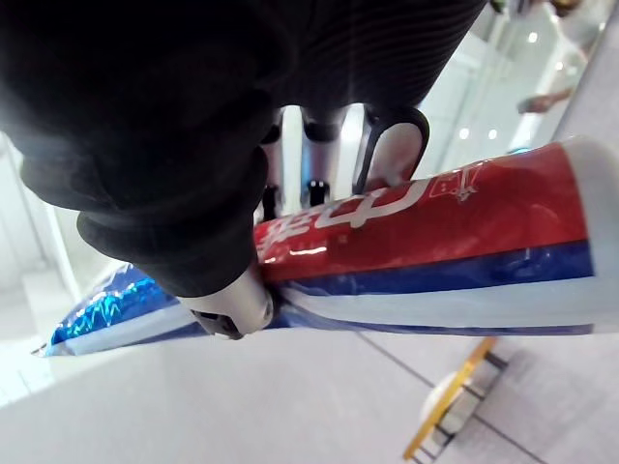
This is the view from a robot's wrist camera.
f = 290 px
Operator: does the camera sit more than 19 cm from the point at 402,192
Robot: No
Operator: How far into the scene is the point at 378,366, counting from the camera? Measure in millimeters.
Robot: 680 mm
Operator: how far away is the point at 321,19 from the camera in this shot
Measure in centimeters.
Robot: 5.0 cm
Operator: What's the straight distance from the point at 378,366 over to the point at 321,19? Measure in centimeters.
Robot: 73.2 cm
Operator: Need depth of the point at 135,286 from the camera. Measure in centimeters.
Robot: 13.8 cm
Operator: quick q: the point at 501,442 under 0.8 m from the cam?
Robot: Yes
